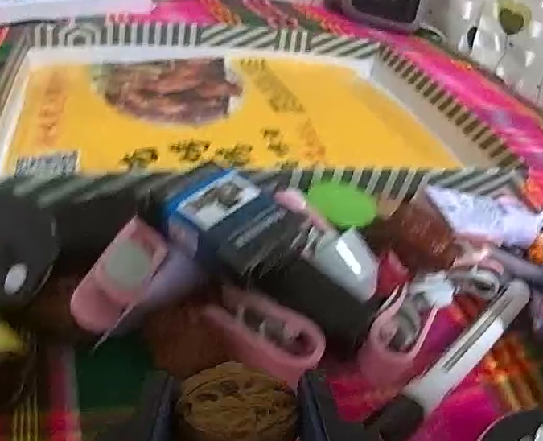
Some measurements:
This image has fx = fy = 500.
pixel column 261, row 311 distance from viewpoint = 0.185 m
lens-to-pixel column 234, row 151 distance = 0.292 m
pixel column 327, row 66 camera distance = 0.446 m
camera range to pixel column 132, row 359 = 0.175 m
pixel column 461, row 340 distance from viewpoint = 0.193 m
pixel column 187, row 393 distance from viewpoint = 0.105 m
